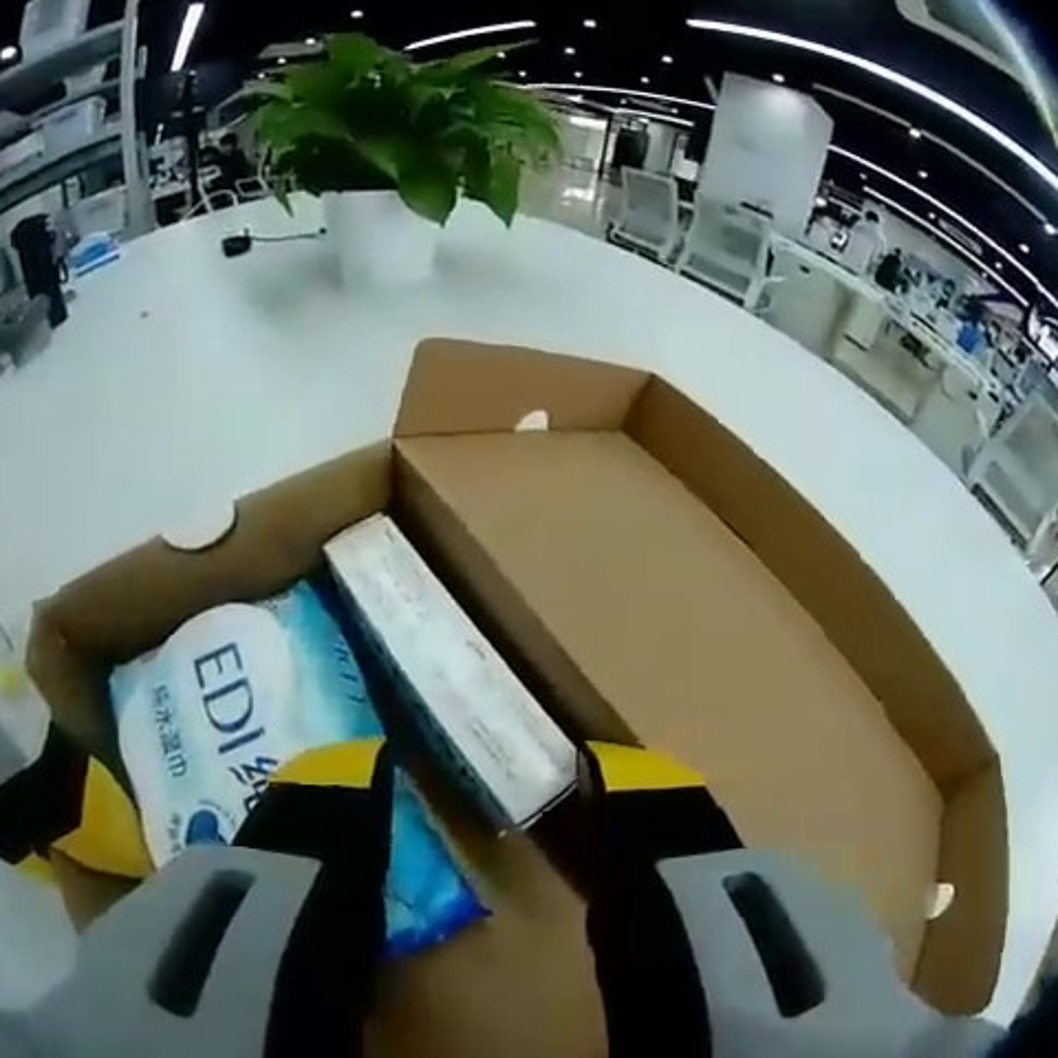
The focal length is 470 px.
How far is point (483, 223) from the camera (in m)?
0.806
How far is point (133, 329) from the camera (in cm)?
44.1
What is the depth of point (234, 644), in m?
0.138
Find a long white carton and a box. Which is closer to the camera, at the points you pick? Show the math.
Long white carton: pixel (488, 726), depth: about 12.6 cm
Box: pixel (673, 600), depth: about 14.7 cm
Comparison: 12.6 < 14.7
Answer: long white carton
